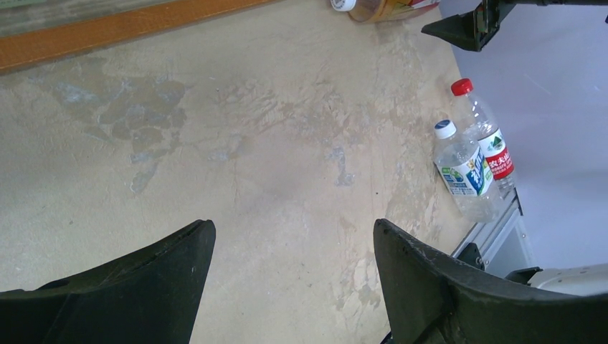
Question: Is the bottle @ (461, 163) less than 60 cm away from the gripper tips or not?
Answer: yes

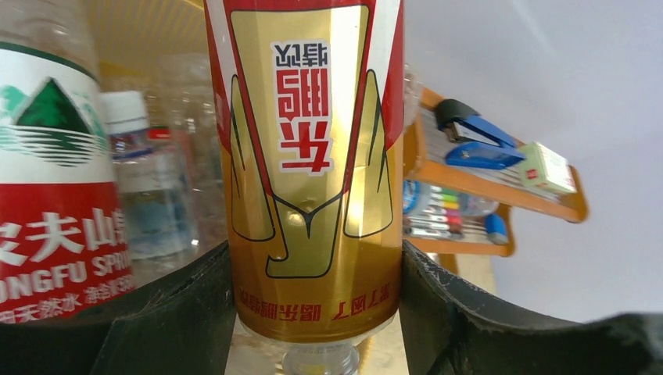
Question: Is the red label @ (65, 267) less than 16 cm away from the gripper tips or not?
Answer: yes

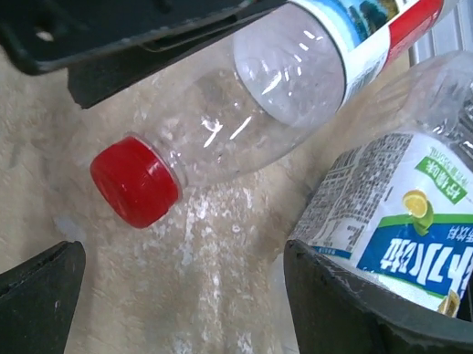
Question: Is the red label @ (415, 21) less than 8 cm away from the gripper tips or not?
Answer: no

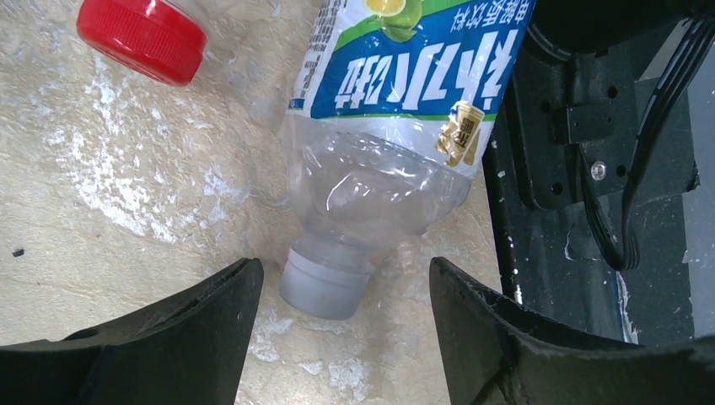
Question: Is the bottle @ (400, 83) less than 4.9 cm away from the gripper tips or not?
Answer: no

